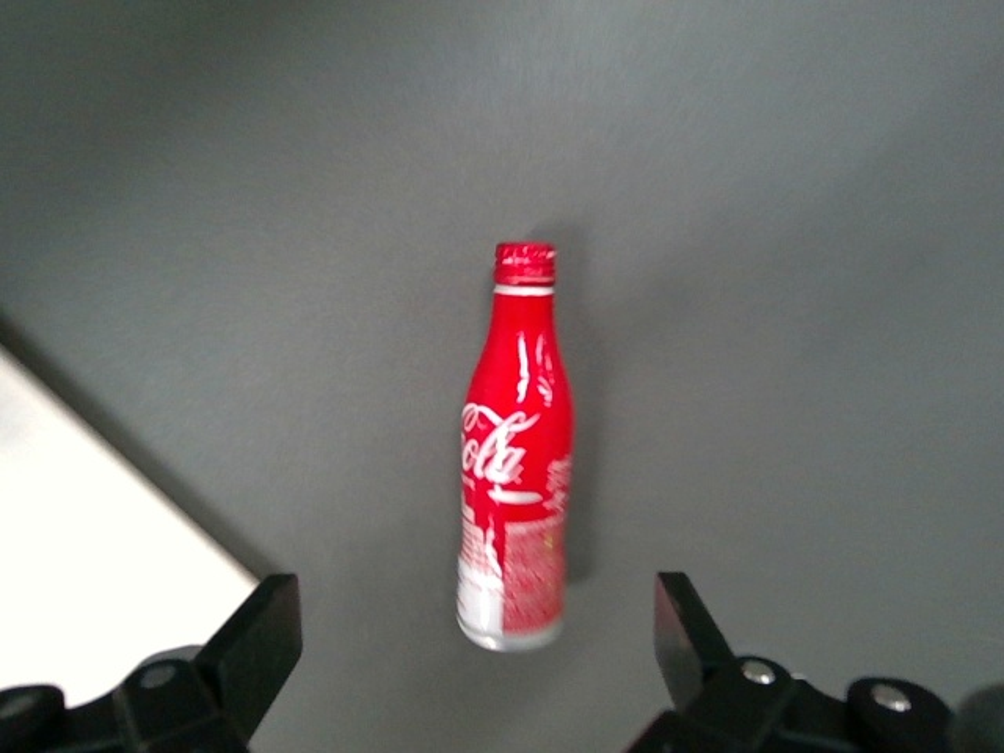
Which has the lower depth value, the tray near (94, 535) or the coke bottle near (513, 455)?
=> The coke bottle
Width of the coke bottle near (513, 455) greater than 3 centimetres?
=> Yes
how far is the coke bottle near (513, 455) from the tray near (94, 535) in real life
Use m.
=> 0.228 metres
